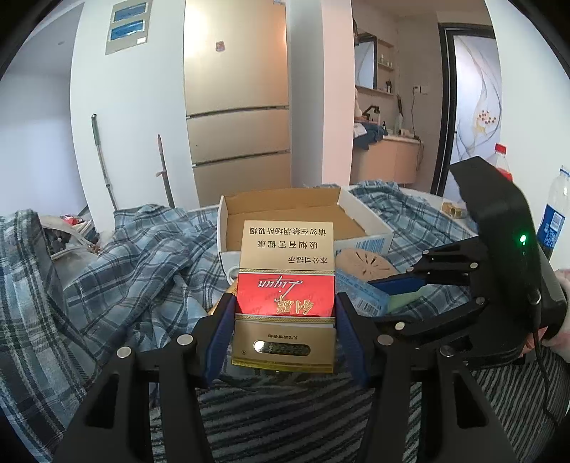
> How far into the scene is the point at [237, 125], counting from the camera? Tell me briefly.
938 millimeters, roughly.
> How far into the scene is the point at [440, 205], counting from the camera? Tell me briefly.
491 millimeters, roughly.
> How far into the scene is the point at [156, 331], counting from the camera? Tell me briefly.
171 millimeters, roughly.
